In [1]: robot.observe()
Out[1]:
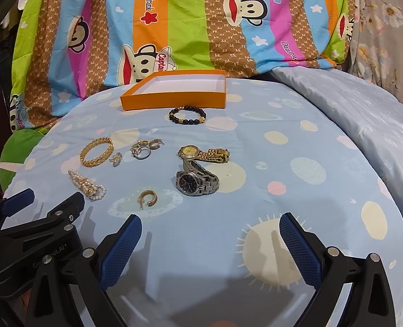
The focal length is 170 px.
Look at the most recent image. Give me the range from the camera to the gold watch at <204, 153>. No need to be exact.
Approximately 20cm.

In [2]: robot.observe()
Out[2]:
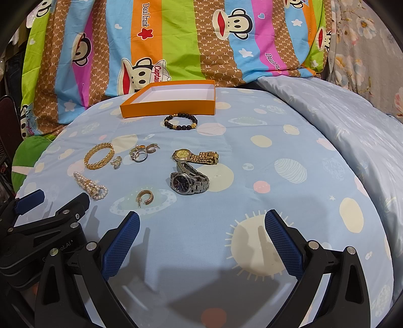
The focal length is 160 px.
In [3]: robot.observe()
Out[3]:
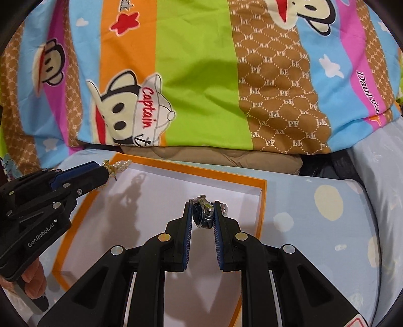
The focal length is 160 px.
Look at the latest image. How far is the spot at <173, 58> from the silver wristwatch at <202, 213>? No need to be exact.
Estimated: 26cm.

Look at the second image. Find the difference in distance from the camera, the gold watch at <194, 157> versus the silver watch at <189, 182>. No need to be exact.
4cm farther.

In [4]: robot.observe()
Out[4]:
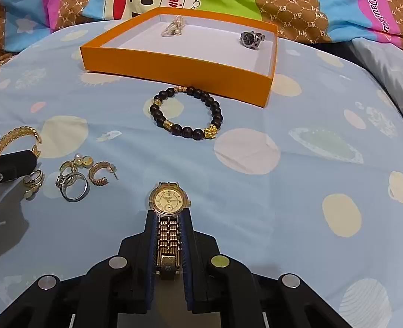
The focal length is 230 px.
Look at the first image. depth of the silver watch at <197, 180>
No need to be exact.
The silver watch at <197, 180> sits about 16cm away.

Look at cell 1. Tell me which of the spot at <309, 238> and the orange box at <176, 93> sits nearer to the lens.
It's the spot at <309, 238>.

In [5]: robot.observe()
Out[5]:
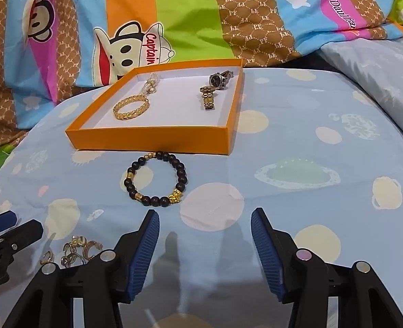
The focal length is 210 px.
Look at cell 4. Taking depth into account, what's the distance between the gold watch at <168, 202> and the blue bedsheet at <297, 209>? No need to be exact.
I'd say 8cm.

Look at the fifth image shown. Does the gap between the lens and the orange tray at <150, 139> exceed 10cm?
Yes

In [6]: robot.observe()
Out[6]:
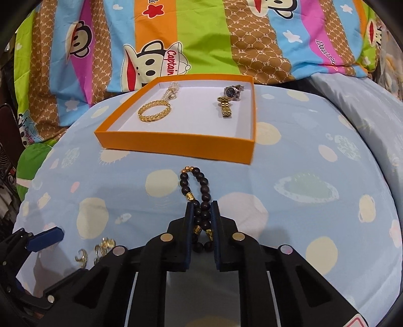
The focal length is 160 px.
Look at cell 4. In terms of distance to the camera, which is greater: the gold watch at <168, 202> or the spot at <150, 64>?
The spot at <150, 64> is farther.

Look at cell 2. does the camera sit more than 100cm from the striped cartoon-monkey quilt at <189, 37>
No

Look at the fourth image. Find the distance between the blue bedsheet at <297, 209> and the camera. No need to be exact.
14cm or so.

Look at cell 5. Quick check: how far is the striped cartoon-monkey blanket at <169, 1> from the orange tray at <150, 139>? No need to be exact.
Close to 41cm.

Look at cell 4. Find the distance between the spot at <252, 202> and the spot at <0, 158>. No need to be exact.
Around 17cm, point to point.

